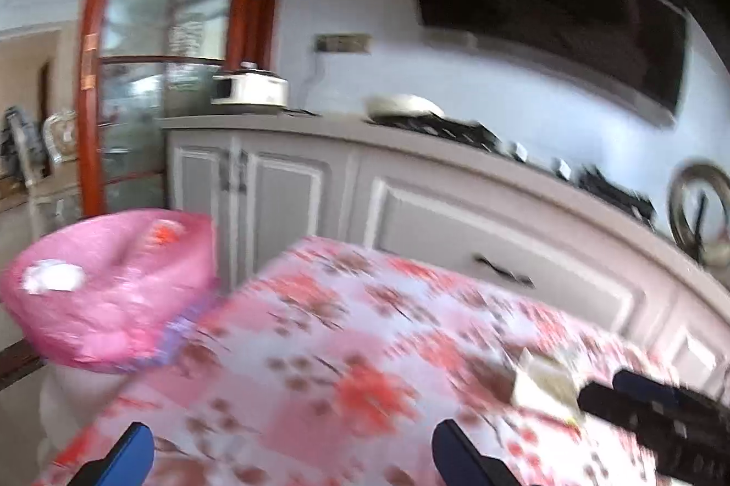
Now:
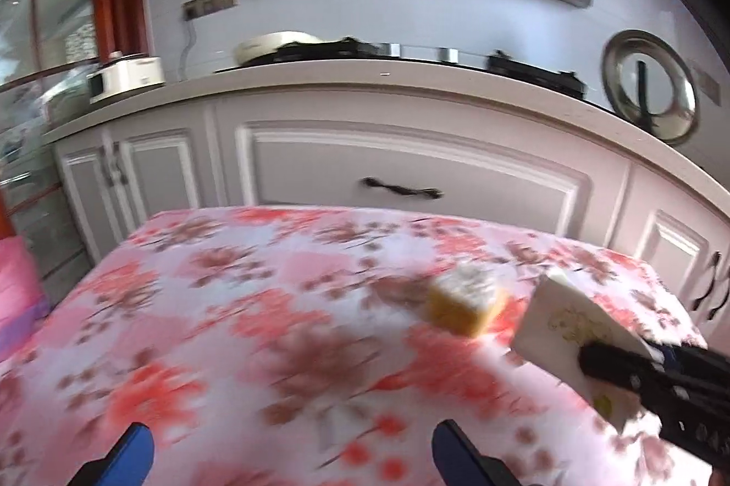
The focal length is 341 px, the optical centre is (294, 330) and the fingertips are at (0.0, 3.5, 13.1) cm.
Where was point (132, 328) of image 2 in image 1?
[333, 334]
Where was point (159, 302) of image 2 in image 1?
[350, 319]
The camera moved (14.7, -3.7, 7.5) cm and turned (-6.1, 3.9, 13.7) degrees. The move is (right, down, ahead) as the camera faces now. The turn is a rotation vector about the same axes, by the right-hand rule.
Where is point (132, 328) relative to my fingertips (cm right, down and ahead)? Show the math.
Same point in image 1: (333, 334)
Lens distortion: too large to triangulate
Estimated depth ≈ 26.3 cm
Right of the camera ≈ -13.5 cm
Down from the camera ≈ -0.2 cm
Offset = (right, down, depth) - fingertips = (-13.5, -0.2, 26.3) - (0.0, 3.5, 13.1) = (-13.5, -3.7, 13.2) cm
If I closed now, would that point be between the fingertips? no
